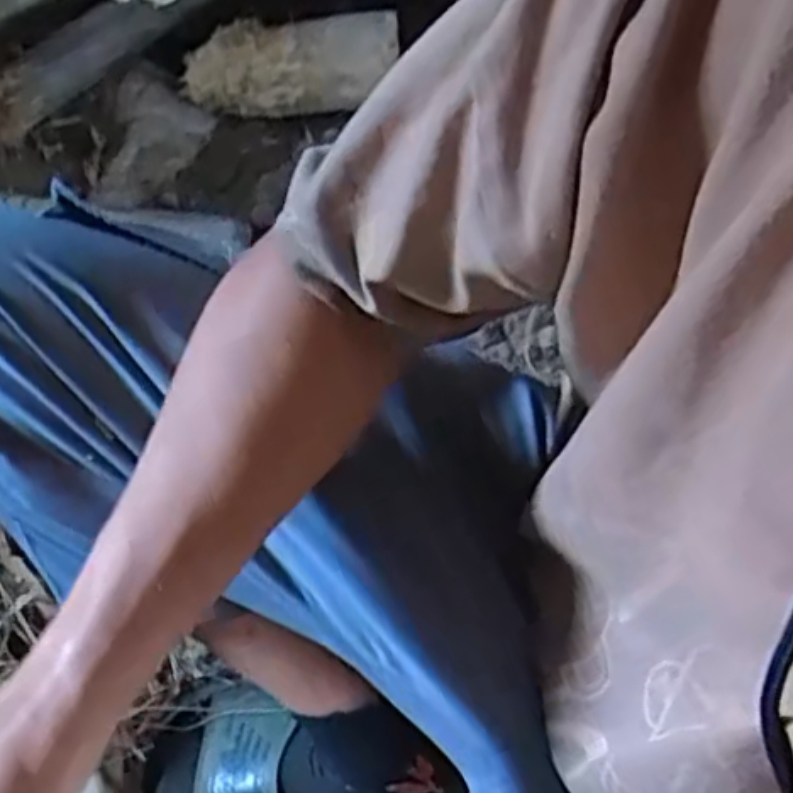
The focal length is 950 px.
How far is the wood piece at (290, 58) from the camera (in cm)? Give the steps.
Opposite edges: (184, 73), (398, 58)
True span: about 19.8 cm
Span in pixels = sqrt((398 - 184)^2 + (73 - 58)^2) = 215 px
Distance = focal length * true span / span in pixels = 950 * 19.8 / 215 = 87.5 cm
